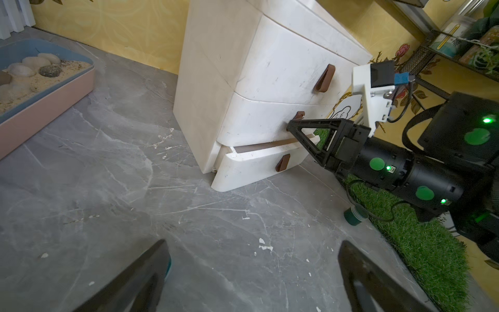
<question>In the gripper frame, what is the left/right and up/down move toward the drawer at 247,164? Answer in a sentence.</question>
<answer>In the gripper's frame, pointing the fingers straight at the drawer at 247,164 calls for a shift of 0.6 cm to the left and 5.0 cm down.</answer>
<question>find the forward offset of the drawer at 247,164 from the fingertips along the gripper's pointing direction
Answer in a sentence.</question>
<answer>The remaining forward travel before the fingers are even with the drawer at 247,164 is 17.0 cm.</answer>
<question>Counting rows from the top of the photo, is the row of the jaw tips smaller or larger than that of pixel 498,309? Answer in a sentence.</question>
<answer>The row number is smaller for the jaw tips.</answer>
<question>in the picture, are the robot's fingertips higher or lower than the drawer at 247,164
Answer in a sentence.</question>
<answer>In the picture, the robot's fingertips appear lower than the drawer at 247,164.</answer>
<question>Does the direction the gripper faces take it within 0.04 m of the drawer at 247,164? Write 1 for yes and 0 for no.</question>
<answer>0</answer>
